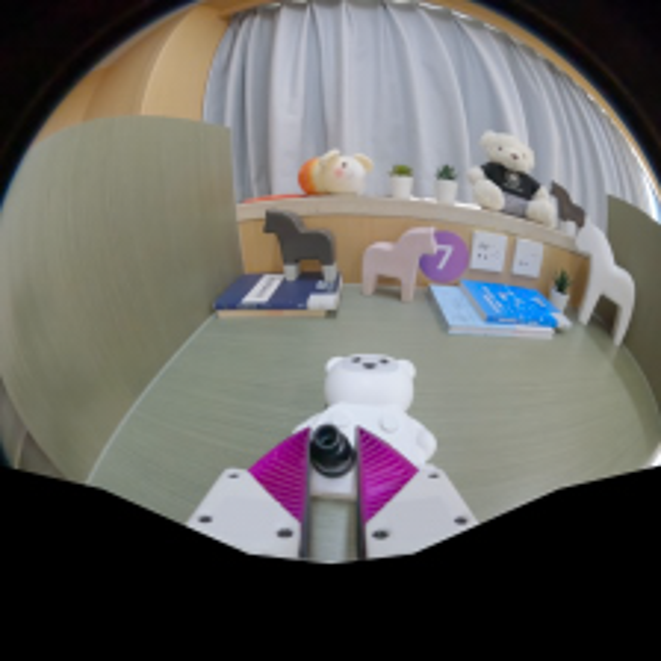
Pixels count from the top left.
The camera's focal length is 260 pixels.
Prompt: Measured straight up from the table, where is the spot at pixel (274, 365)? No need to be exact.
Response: Its height is 0 inches.

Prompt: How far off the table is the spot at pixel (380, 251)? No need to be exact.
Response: It's 4 inches up.

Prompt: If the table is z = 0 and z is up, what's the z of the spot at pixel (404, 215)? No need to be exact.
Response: Its height is 6 inches.

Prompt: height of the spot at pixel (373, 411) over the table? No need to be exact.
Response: Its height is 2 inches.

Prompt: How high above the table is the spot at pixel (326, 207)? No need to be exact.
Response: It's 7 inches up.

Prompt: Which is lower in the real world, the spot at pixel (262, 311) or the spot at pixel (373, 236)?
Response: The spot at pixel (262, 311) is lower.

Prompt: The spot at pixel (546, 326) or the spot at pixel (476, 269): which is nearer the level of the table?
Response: It's the spot at pixel (546, 326).

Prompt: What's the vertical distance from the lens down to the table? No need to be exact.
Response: It's 9 inches up.

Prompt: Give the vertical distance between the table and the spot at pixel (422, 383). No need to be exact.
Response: Its height is 0 inches.

